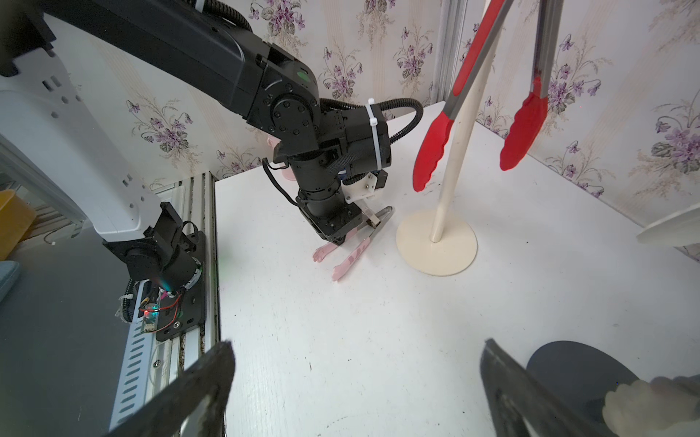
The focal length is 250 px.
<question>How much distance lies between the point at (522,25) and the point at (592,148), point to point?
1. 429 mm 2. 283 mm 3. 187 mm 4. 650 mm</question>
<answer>2</answer>
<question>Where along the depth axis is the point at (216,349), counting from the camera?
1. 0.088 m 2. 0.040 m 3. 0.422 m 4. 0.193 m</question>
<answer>1</answer>
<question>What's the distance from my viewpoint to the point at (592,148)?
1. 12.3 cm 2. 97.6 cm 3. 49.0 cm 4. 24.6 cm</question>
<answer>3</answer>
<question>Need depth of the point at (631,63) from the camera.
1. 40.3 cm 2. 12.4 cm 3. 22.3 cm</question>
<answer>1</answer>
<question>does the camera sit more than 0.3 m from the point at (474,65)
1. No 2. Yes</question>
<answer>1</answer>
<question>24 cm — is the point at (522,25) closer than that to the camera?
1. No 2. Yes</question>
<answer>1</answer>
